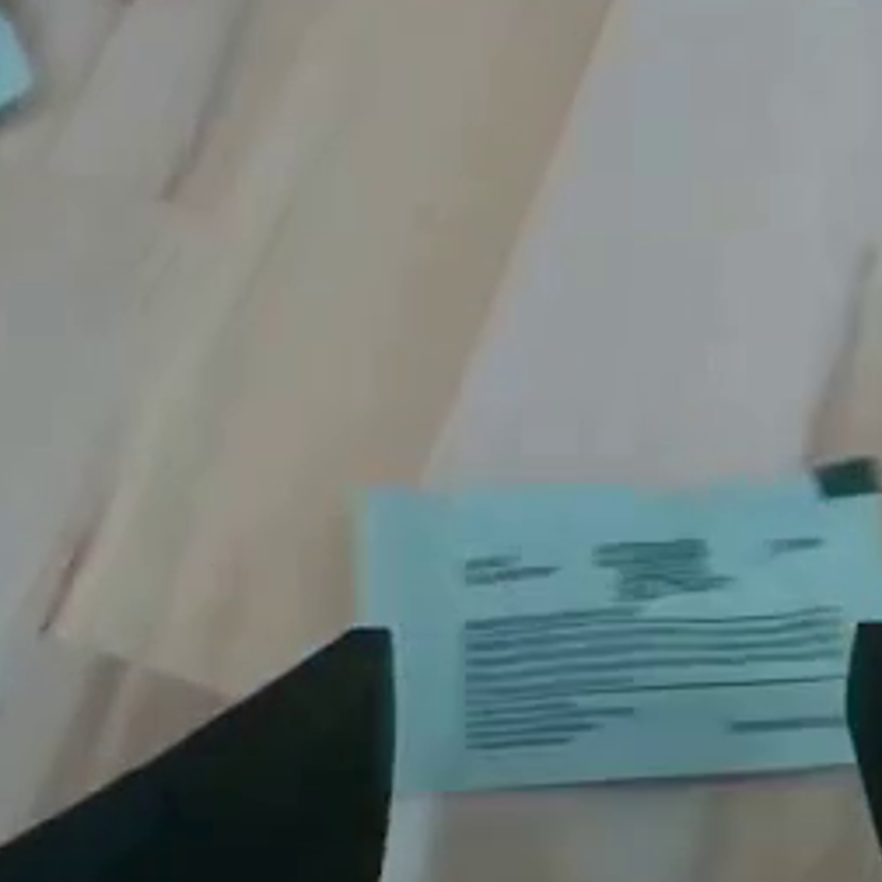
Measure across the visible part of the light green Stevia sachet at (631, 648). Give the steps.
Actual span ~ 3.4 cm
Edge pixels: (624, 483), (637, 777)
Apparent span = sqrt((637 - 624)**2 + (777 - 483)**2) = 294 px
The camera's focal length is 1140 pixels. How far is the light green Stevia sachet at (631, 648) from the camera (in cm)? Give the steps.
Distance = focal length * actual span / apparent span = 1140 * 3.4 / 294 = 13.2 cm
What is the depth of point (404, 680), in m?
0.129
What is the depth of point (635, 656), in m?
0.127
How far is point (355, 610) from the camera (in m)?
0.134
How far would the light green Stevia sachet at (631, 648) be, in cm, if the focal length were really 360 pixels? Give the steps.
Distance = focal length * actual span / apparent span = 360 * 3.4 / 294 = 4.2 cm
